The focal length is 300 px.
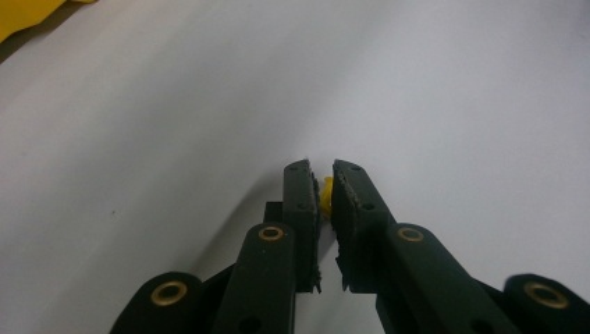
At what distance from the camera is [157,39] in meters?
0.130

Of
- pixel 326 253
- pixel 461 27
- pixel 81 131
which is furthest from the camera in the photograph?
pixel 461 27

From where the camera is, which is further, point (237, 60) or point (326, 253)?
point (237, 60)

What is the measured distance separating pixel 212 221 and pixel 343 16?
0.110m

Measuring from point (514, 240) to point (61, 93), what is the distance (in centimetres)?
18.2

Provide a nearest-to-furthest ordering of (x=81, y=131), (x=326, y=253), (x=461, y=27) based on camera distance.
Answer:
(x=326, y=253) < (x=81, y=131) < (x=461, y=27)

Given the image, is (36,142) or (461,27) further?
(461,27)

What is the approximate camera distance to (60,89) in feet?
0.388

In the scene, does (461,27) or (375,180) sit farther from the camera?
(461,27)

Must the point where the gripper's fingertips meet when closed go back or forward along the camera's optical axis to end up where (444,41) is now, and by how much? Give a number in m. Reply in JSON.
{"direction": "forward", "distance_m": 0.028}

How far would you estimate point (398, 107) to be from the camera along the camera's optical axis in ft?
0.416

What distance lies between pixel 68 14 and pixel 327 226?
5.62 inches

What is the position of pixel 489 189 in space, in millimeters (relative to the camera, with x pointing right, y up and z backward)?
(77, -9, -117)

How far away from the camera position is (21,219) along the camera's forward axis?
0.101 m

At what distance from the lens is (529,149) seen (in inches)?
4.91

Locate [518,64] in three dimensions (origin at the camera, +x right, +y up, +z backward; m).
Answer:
(0.105, 0.048, -0.139)

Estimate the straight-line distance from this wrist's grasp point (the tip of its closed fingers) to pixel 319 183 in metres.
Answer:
0.010

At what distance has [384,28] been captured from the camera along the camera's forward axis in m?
0.141

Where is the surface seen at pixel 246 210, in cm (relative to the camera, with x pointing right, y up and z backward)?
(-1.7, -1.6, -10.8)

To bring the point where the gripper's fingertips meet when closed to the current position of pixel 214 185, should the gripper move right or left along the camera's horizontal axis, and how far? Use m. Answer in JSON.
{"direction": "left", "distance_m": 0.039}

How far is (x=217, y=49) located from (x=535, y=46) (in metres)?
0.150

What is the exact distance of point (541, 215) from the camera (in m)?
0.115

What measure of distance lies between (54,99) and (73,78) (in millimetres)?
11

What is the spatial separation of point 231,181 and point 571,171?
0.137m

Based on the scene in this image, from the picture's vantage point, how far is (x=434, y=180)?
11.7cm

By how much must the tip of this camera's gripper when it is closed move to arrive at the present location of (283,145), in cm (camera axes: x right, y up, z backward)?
(-1.5, 1.5, -0.5)

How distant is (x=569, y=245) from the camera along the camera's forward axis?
11.2 centimetres
